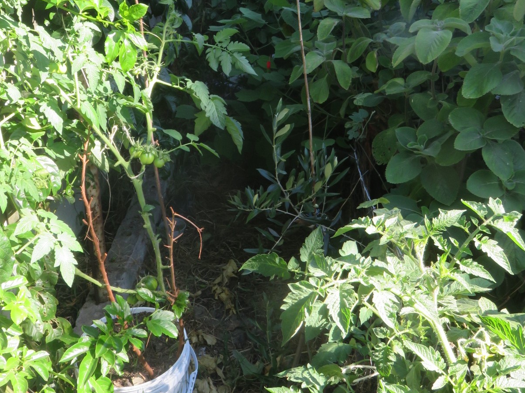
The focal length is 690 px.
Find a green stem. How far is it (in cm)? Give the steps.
Location: (142, 201)
Edges: (93, 124), (165, 292)
Size in pixels = √((165 - 93)² + (292 - 124)²) = 183 px
Physical size ≈ 42.9 cm
Distance = focal length · physical size / size in pixels = 690 · 42.9 / 183 = 161.8 cm
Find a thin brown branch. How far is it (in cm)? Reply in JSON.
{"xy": [146, 58], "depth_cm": 161.6}
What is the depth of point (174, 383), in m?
1.672
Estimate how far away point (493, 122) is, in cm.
161.4
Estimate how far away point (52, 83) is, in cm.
142.0
